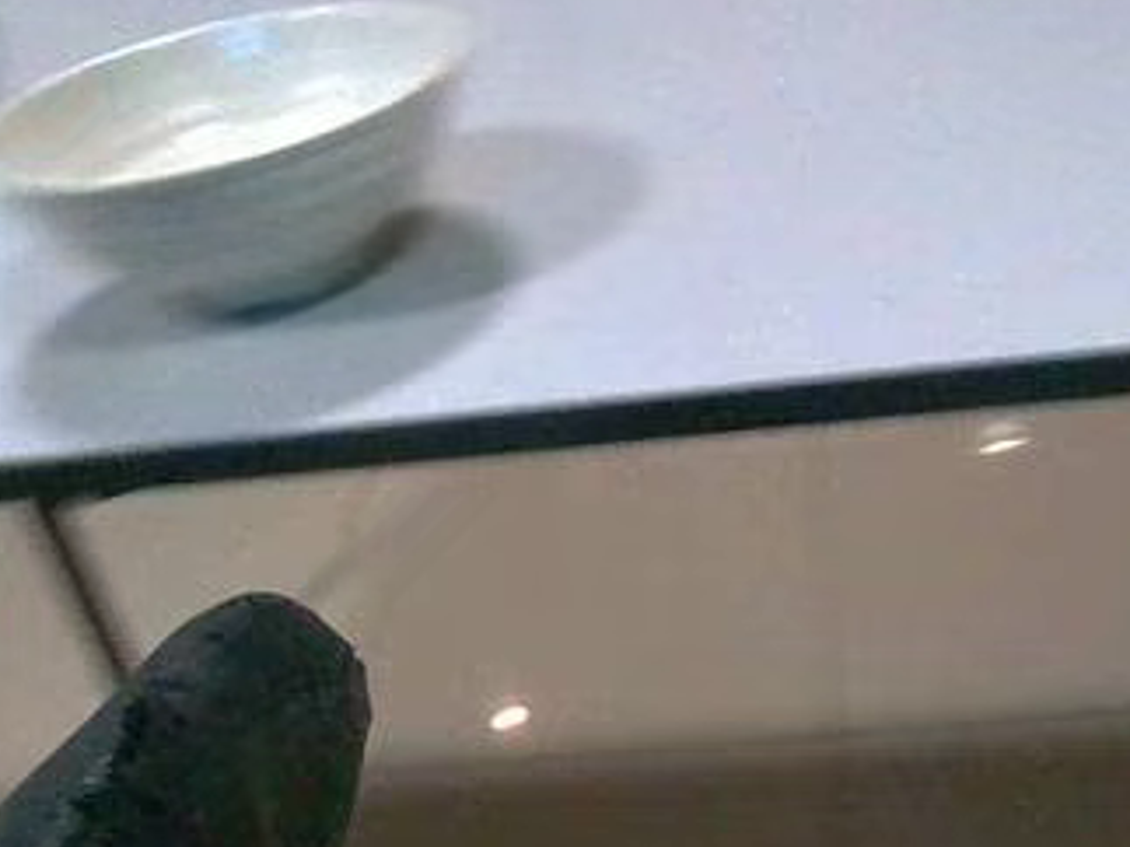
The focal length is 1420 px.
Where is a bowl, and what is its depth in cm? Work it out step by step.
Location: (218, 166)
Opposite edges: (21, 209), (443, 125)
Apparent size = sqrt((443 - 21)^2 + (209 - 125)^2) = 430 px
True size ≈ 12.4 cm
Depth = focal length * true size / apparent size = 1420 * 12.4 / 430 = 40.9 cm
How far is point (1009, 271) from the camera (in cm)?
39.0
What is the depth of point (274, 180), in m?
0.40
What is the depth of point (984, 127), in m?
0.47
